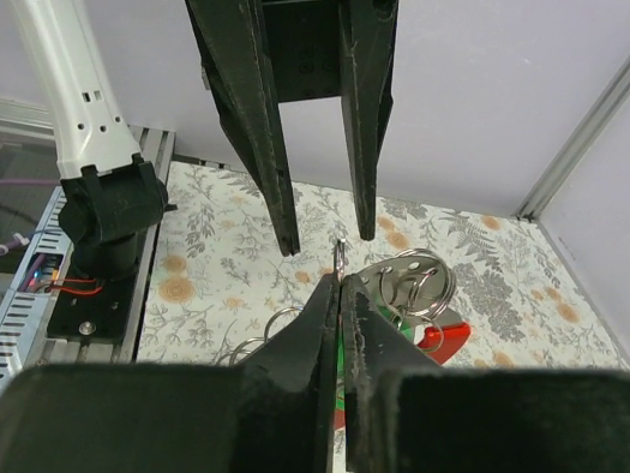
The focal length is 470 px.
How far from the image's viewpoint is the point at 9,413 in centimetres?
3.4

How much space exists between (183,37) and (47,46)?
1.008 feet

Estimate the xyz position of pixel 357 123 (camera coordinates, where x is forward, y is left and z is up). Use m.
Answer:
(0.156, -0.014, 0.038)

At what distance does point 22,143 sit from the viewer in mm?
699

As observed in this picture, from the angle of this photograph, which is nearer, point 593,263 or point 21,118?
point 21,118

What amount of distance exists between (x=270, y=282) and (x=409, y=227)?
0.290 metres

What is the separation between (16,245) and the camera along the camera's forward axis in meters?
0.535

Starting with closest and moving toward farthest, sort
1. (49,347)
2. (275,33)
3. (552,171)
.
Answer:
(275,33), (49,347), (552,171)

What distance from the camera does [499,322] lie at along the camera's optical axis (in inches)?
26.72

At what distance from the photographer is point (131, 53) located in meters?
0.688

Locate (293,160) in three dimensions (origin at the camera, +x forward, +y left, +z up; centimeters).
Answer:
(83.7, 3.7, 13.6)

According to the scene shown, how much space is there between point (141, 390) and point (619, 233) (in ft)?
2.992

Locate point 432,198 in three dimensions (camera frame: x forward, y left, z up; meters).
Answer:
(0.939, -0.239, 0.077)

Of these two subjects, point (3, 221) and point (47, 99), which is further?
point (3, 221)

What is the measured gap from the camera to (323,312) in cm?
10.8

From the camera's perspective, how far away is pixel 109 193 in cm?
44.3

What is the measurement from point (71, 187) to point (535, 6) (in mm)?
687

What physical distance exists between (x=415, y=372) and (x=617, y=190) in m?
0.919

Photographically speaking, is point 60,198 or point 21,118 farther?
point 21,118

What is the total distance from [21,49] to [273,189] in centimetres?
68.6

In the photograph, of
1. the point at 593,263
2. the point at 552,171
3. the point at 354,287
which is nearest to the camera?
the point at 354,287

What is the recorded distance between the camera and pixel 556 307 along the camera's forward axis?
74.3 centimetres

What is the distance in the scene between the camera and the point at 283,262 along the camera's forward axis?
2.104ft
